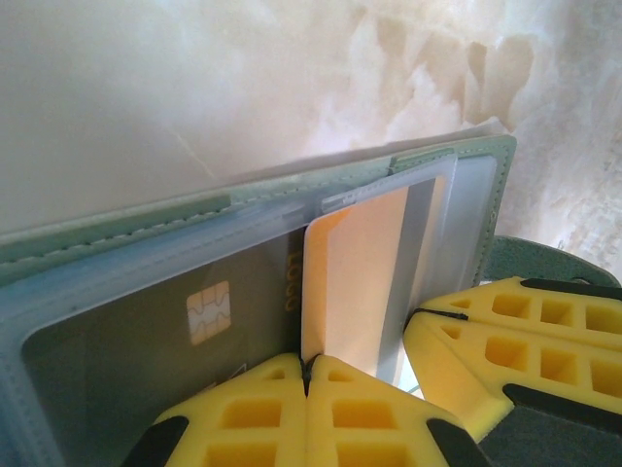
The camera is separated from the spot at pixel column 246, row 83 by 0.06 m.
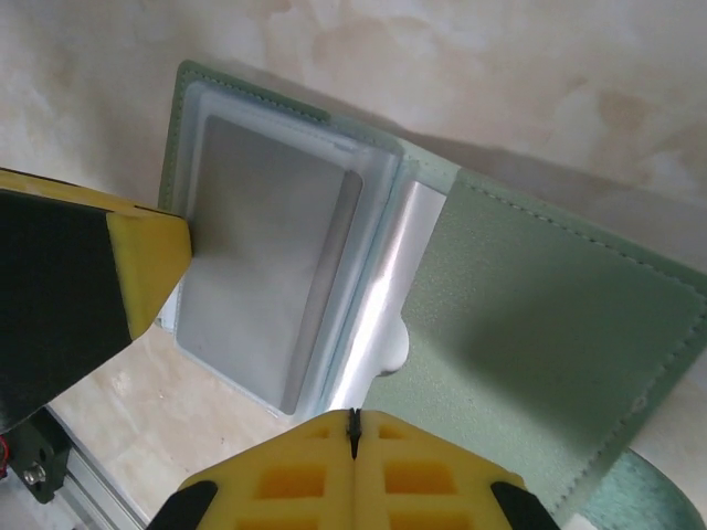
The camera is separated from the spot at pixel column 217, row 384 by 0.18 m.
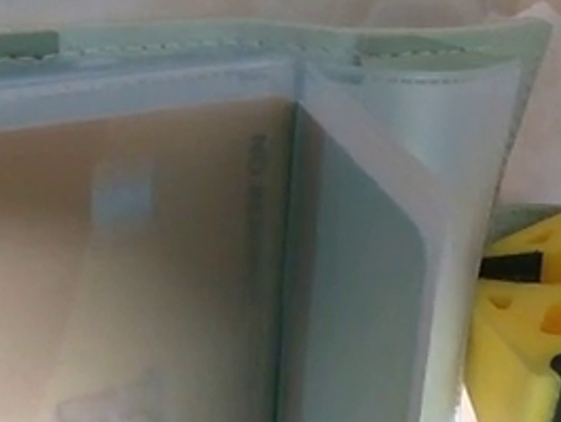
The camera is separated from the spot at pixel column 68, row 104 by 0.10 m.
